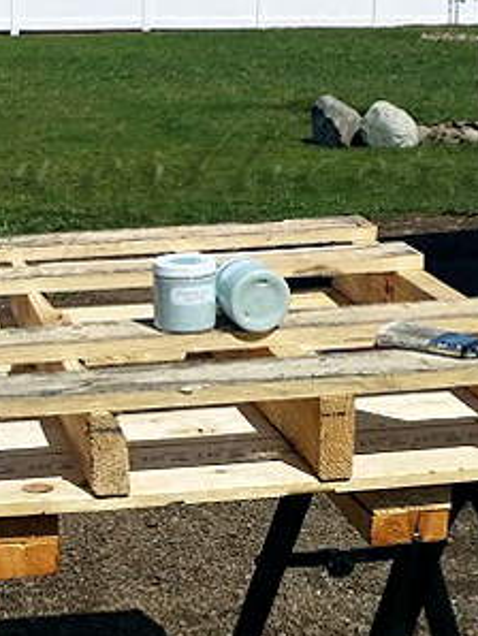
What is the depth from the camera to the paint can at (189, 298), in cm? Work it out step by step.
Edges: (186, 253), (186, 334)
Physical size across the view: about 17.2 cm
Size in the image = 334 - 253 = 81 px
Focal length: about 1500 px
Depth = focal length * physical size / size in the image = 1500 * 17.2 / 81 = 318.5 cm
